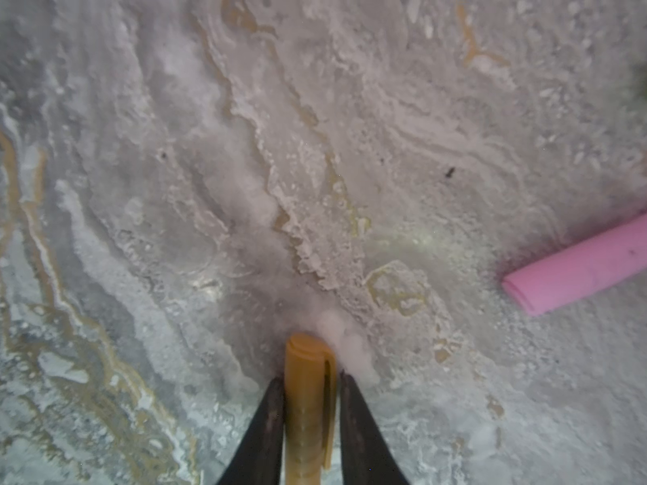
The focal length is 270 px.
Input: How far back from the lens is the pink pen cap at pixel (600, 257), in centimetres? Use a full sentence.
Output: The camera is separated from the pink pen cap at pixel (600, 257) by 8.5 cm.
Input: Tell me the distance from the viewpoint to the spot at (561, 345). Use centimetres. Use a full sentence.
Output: Looking through the camera, the spot at (561, 345) is about 10.4 cm away.
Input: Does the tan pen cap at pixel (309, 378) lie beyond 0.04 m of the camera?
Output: yes
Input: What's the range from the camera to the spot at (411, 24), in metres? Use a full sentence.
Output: Relative to the camera, the spot at (411, 24) sits at a depth of 0.072 m.
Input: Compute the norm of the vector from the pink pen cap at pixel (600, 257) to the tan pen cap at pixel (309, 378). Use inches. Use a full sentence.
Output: Taking depth into account, the pink pen cap at pixel (600, 257) and the tan pen cap at pixel (309, 378) are 3.7 in apart.
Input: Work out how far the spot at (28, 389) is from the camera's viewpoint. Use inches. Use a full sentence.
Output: In camera coordinates, the spot at (28, 389) has a depth of 3.5 in.
